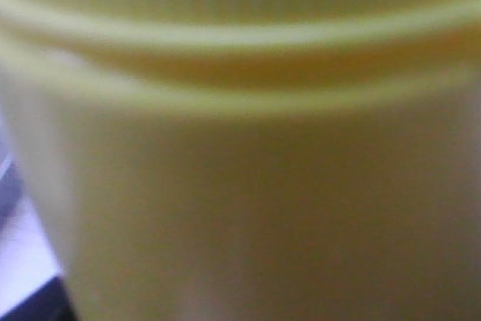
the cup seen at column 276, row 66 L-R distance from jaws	0.3 cm to the left
